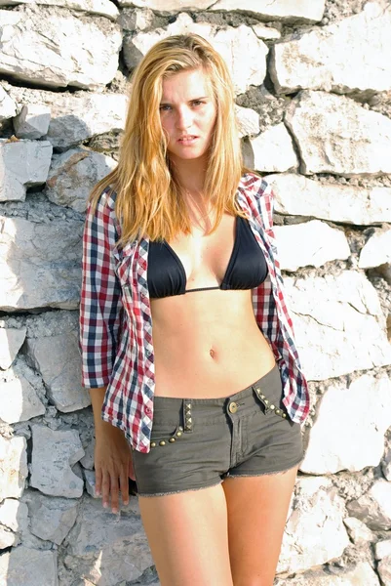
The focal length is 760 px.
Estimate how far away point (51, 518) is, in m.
2.61
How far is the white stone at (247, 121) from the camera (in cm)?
282.2
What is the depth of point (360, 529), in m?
3.07
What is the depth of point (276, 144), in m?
2.85
